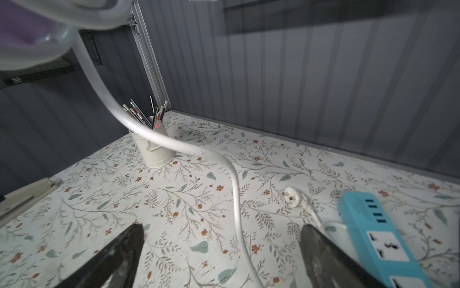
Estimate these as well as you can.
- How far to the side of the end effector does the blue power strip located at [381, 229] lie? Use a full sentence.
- Lining my fingers up with the blue power strip located at [381, 229] takes a sideways move of 9.0 in right.
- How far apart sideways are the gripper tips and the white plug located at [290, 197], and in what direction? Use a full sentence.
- Laterally, the white plug located at [290, 197] lies away from the gripper tips by 5.1 in right.
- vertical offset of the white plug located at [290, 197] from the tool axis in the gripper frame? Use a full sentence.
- In the gripper's own frame, the vertical correction needed to align with the white plug located at [290, 197] is 5.8 in down.
